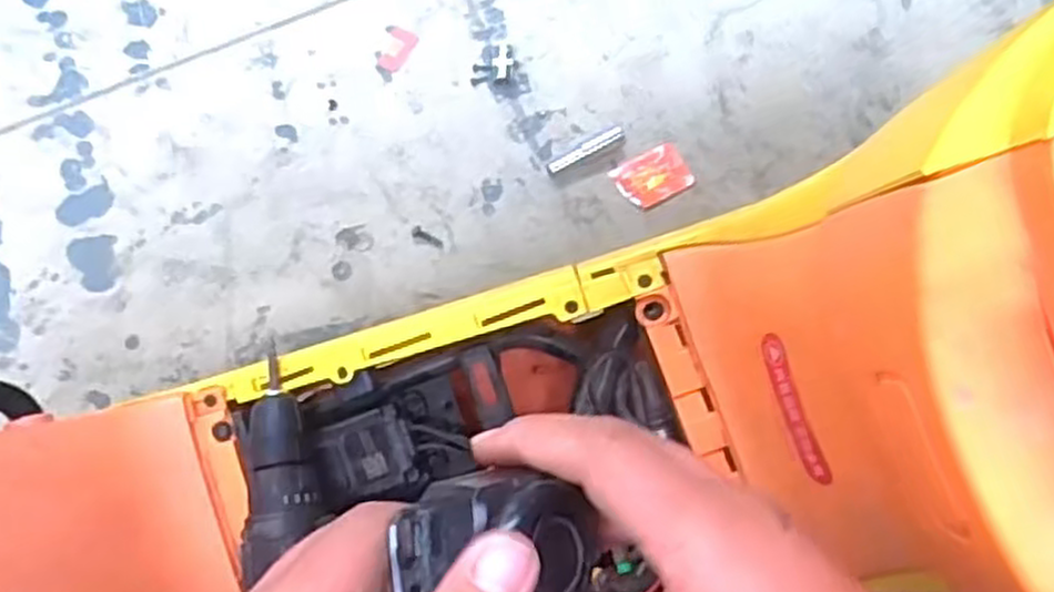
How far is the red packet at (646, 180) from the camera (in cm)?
81.6
